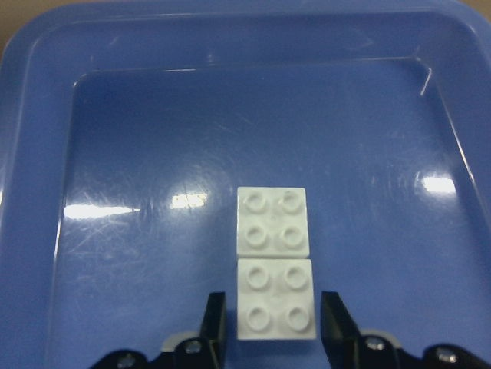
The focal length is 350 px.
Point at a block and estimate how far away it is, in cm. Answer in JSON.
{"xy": [275, 287], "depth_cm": 15.0}
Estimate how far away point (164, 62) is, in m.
0.21
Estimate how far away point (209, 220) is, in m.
0.18
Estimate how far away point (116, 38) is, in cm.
19.6
